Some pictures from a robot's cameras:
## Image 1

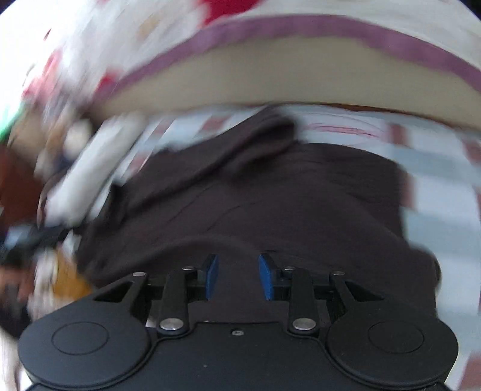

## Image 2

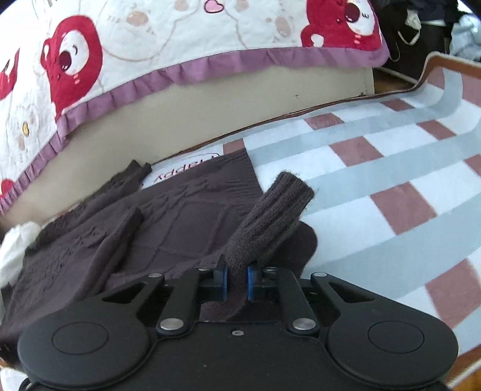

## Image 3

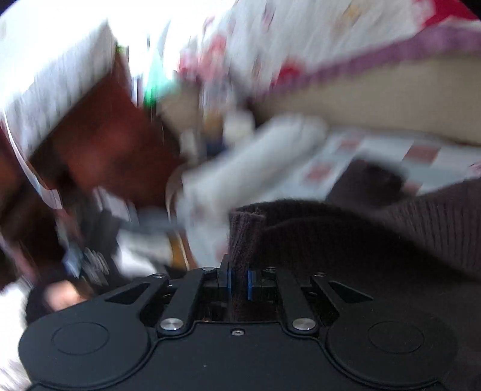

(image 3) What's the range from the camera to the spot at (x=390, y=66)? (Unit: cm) 29.7 cm
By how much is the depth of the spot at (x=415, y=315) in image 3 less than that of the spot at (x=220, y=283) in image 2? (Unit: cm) 4.5 cm
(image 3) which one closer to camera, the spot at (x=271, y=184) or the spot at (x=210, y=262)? the spot at (x=210, y=262)
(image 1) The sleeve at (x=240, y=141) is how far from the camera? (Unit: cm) 40.3 cm
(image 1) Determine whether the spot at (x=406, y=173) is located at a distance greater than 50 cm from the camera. no
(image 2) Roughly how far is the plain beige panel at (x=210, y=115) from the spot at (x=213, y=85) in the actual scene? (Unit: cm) 6.9 cm
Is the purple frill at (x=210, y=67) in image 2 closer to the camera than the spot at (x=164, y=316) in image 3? no
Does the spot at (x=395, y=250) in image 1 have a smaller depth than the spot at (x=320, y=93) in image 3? yes
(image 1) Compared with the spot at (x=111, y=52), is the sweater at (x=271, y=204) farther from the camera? no
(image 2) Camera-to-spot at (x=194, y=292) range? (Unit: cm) 7.7 cm
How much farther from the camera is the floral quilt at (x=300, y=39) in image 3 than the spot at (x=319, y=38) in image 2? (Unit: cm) 7.5 cm
